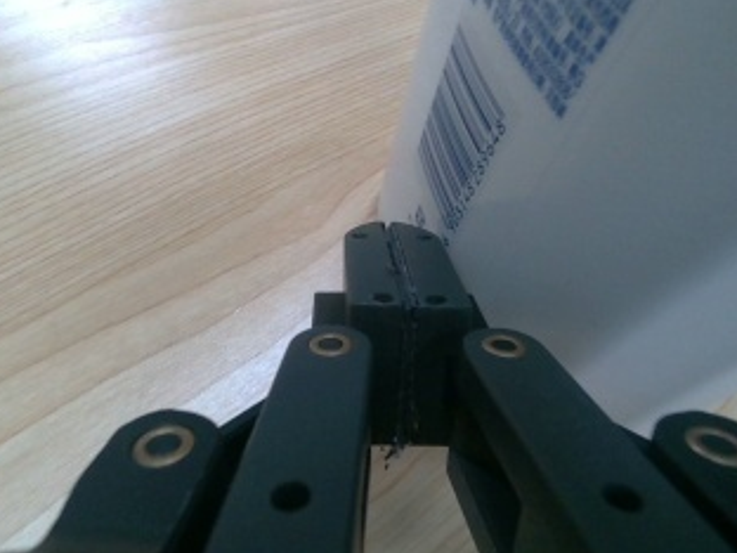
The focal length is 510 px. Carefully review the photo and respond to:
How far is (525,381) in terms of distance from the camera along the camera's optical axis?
2.71 inches

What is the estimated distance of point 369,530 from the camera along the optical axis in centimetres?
11.4

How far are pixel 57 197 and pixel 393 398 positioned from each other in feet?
0.395

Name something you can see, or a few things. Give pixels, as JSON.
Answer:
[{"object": "bottle", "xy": [657, 192]}]

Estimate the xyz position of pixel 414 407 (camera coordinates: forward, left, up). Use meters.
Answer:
(0.086, -0.008, -0.022)

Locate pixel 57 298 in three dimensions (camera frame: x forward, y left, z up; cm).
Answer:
(13.1, 8.1, -0.6)

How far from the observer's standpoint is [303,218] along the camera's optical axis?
0.153 meters

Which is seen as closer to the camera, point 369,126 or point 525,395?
point 525,395

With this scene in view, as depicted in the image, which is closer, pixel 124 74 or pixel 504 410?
pixel 504 410

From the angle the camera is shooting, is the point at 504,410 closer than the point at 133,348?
Yes

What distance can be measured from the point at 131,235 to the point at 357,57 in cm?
10.7

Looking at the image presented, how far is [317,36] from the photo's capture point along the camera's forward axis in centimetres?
19.6

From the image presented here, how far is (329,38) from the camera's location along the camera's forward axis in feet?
0.644

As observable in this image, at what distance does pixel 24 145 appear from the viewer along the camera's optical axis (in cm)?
15.4

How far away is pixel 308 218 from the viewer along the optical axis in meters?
0.153

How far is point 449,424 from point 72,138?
0.477 ft

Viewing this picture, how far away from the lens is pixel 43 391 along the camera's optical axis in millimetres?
119

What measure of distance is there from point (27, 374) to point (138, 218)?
0.050m
